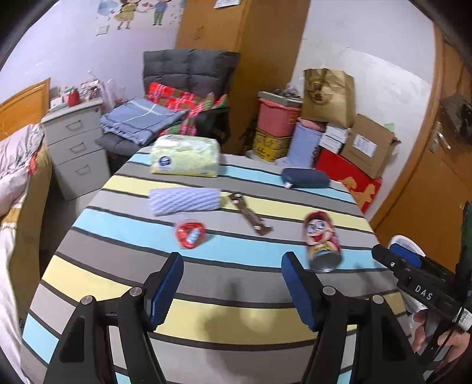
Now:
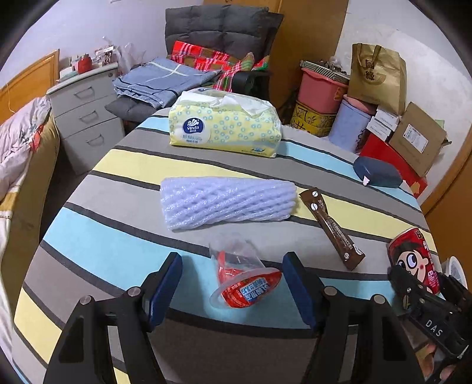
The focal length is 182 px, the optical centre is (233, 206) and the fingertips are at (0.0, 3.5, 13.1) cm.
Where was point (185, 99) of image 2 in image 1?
[159, 144]
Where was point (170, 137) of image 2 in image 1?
[151, 168]
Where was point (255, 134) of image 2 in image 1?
[201, 163]
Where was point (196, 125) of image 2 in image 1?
[166, 160]
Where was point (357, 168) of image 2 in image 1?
[283, 177]
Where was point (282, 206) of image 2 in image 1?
[211, 201]
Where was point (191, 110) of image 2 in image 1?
[163, 151]
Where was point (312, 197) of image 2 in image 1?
[235, 197]
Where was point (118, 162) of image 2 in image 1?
[120, 183]
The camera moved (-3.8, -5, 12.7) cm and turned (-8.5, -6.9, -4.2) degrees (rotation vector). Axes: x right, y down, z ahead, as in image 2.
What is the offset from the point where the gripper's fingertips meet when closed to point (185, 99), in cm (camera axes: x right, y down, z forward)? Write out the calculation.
In image 1: (159, 144)
Lens distortion: too large to triangulate
Depth ≈ 17.6 cm
Right of the camera ≈ -5.5 cm
Down from the camera ≈ -12.2 cm
Offset = (right, down, depth) − fingertips = (-5.5, -12.2, 17.6) − (0.0, 3.5, 13.1) = (-5.5, -15.7, 4.5) cm
Would closing now pinch that exact spot? no
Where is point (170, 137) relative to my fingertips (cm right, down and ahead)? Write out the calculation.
In image 1: (151, 168)
Lens distortion: small
Corrected for the turn = (151, 168) rotated by (8.5, 6.9, 4.2) degrees = (177, 136)
Parallax in x = 177 − 170 = 7 px, too small to triangulate
Depth ≈ 19.6 cm
Right of the camera ≈ -7.5 cm
Down from the camera ≈ -8.2 cm
Offset = (right, down, depth) − fingertips = (-7.5, -8.2, 19.6) − (0.0, 3.5, 13.1) = (-7.5, -11.7, 6.5) cm
Would closing now pinch that exact spot? no
